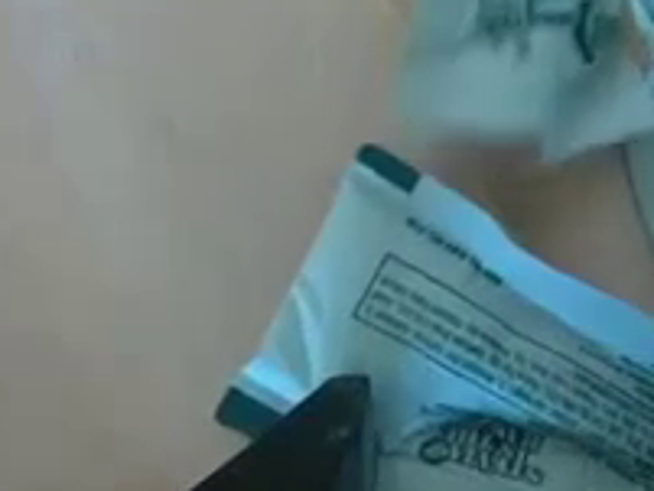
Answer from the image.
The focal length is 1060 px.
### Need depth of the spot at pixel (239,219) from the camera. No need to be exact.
about 12 centimeters

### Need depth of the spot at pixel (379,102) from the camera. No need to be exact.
about 12 centimeters

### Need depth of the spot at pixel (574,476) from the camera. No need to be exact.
about 11 centimeters

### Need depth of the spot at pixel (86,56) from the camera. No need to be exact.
about 13 centimeters

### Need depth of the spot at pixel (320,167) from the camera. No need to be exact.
about 12 centimeters

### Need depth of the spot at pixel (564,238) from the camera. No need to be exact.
about 12 centimeters

